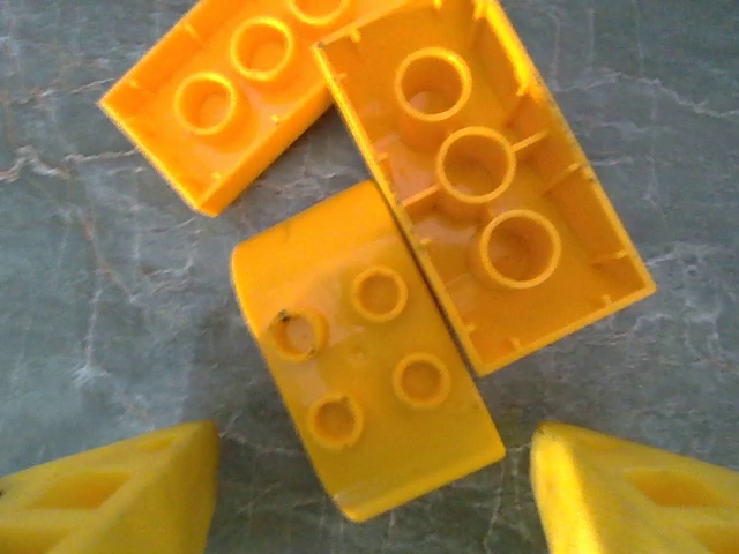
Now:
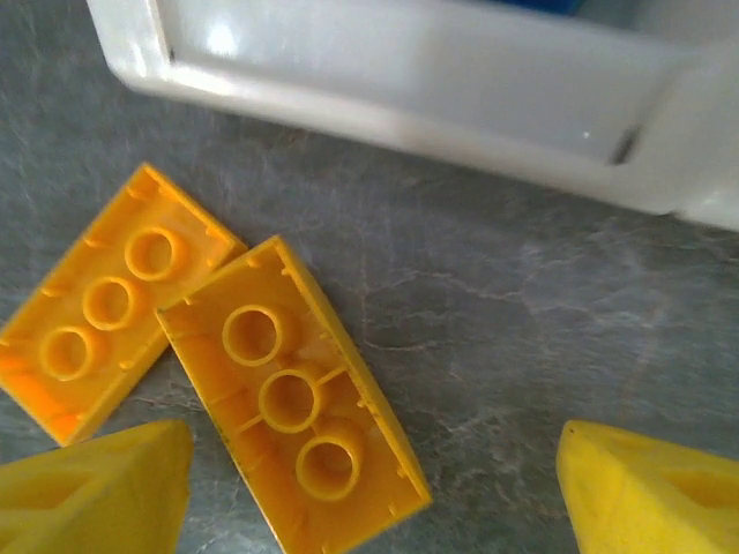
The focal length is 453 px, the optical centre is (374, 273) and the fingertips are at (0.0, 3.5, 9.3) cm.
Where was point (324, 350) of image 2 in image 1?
[519, 112]
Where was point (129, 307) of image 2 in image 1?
[286, 54]
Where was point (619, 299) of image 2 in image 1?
out of view
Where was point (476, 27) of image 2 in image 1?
out of view
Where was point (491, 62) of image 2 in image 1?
out of view
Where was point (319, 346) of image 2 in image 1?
[512, 108]
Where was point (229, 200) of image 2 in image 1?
out of view
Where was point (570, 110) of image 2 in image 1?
out of view
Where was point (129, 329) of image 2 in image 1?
[282, 83]
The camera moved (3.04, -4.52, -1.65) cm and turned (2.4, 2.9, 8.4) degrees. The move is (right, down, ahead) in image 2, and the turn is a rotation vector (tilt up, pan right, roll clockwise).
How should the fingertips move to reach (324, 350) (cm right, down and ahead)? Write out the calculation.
Match in image 1: (519, 112)
Lens distortion: small
Without the rotation = (519, 112) rotated by (-2.4, -2.9, -8.4) degrees = (469, 118)
Shift in y = 118 − 350 = -232 px
Pixels from centre = 118 − 273 = -155 px
Depth = (focal length × move down − pixels from centre × move ahead) ÷ shift = (453 × (-4.52) − (-155) × (-1.65)) ÷ (-232) = (-2047.56 − 255.75) ÷ (-232) = -2303.31 ÷ (-232) = 9.9 cm
Right of the camera = (x − centre x) × depth ÷ focal length = (324 − 374) × 9.9 ÷ 453 = -1.1 cm
Down from the camera = (y − centre y) × depth ÷ focal length = (350 − 273) × 9.9 ÷ 453 = 1.7 cm
From the fingertips = (right, down, depth) − fingertips = (-1.1, 1.7, 9.9) − (0.0, 3.5, 9.3) = (-1.1, -1.8, 0.6) cm
Would the fingertips close on that exact spot? maybe
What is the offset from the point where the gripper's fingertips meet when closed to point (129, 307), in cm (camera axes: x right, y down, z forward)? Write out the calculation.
Match in image 1: (286, 54)
Lens distortion: small
Without the rotation = (286, 54) rotated by (-2.4, -2.9, -8.4) degrees = (234, 91)
Shift in y = 91 − 307 = -216 px
Pixels from centre = 91 − 273 = -182 px
Depth = (focal length × move down − pixels from centre × move ahead) ÷ shift = (453 × (-4.52) − (-182) × (-1.65)) ÷ (-216) = (-2047.56 − 300.3) ÷ (-216) = -2347.86 ÷ (-216) = 10.9 cm
Right of the camera = (x − centre x) × depth ÷ focal length = (129 − 374) × 10.9 ÷ 453 = -5.9 cm
Down from the camera = (y − centre y) × depth ÷ focal length = (307 − 273) × 10.9 ÷ 453 = 0.8 cm
From the fingertips = (right, down, depth) − fingertips = (-5.9, 0.8, 10.9) − (0.0, 3.5, 9.3) = (-5.9, -2.7, 1.6) cm
Would the fingertips close on that exact spot? no
